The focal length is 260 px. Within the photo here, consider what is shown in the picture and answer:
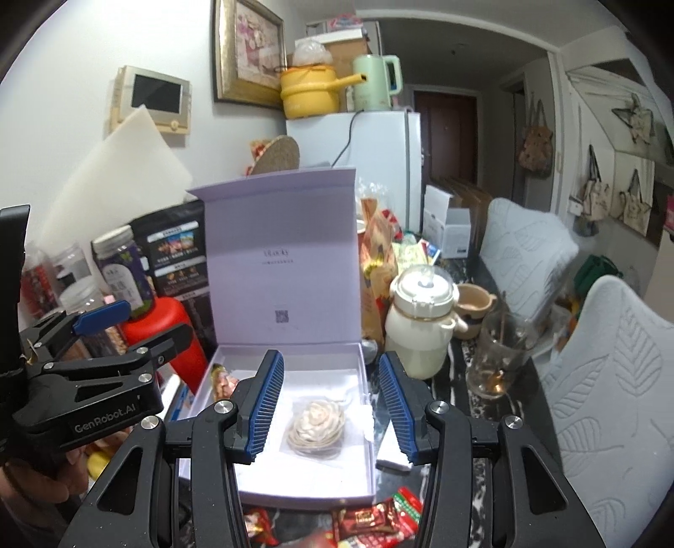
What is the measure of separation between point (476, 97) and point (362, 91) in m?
3.122

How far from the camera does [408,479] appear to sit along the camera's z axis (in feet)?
0.764

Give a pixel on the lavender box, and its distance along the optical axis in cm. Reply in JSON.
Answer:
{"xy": [369, 415], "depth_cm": 25.7}

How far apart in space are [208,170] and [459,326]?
28.08 inches

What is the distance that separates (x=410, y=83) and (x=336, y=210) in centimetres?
366.9

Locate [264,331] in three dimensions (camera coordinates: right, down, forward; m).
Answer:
(-0.098, 0.064, 0.369)

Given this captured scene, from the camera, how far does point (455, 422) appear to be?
7.3 centimetres

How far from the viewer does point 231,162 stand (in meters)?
0.715

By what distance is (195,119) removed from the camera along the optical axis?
51.7 cm

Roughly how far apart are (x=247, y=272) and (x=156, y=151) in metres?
0.376

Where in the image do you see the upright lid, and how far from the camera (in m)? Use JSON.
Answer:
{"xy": [284, 253], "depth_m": 0.352}

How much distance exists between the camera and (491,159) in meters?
2.620

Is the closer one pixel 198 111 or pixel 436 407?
pixel 436 407

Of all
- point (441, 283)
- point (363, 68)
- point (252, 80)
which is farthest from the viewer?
point (363, 68)

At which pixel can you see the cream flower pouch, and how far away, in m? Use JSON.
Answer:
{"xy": [314, 428], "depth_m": 0.277}

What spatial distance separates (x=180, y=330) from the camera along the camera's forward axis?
14.6 centimetres

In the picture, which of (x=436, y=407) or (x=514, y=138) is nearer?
(x=436, y=407)

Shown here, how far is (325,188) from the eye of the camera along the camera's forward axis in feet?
1.109

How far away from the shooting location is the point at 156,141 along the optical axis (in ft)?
1.300

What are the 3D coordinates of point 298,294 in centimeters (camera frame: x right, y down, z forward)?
(-4.6, 1.0, 35.9)
